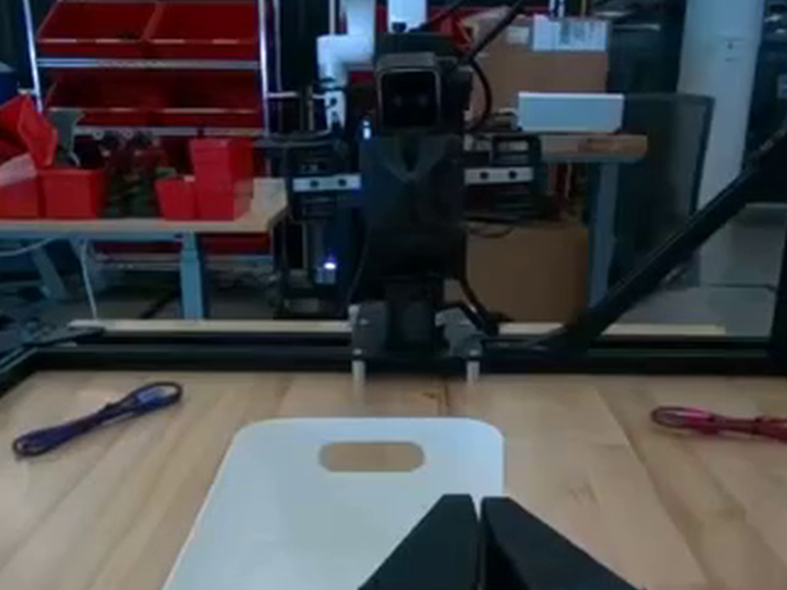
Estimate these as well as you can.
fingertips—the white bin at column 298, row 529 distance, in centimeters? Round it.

35 centimeters.

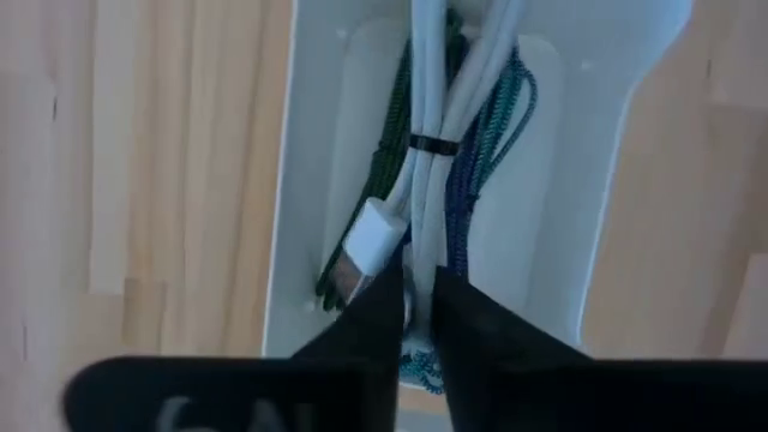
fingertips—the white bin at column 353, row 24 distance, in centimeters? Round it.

15 centimeters.

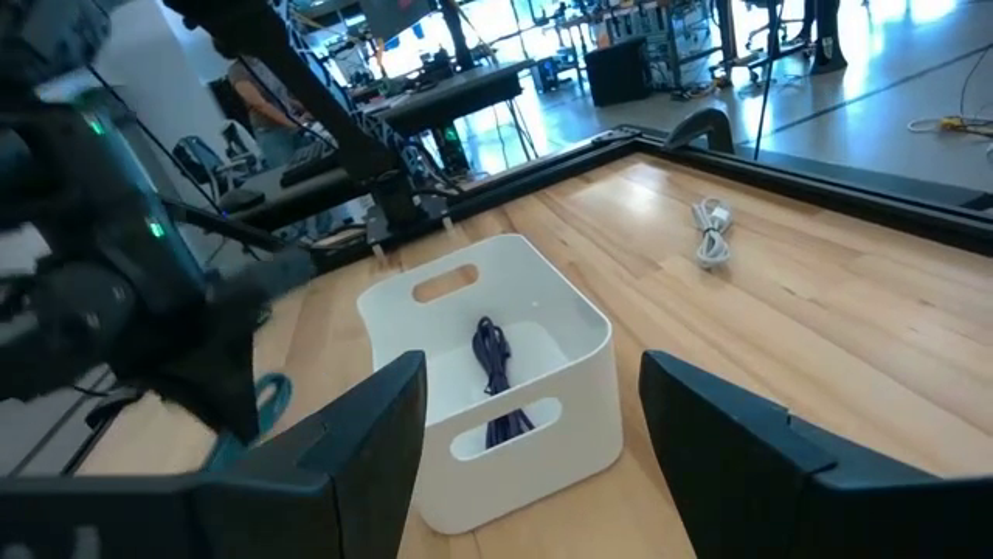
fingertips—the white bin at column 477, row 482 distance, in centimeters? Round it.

18 centimeters.

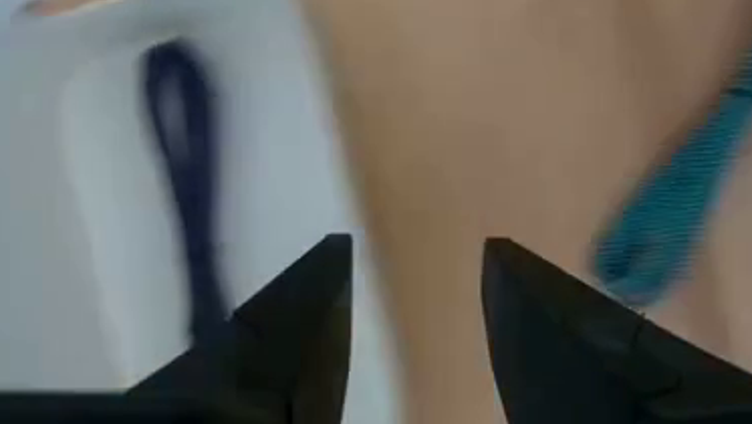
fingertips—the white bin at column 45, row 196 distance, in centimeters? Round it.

22 centimeters.

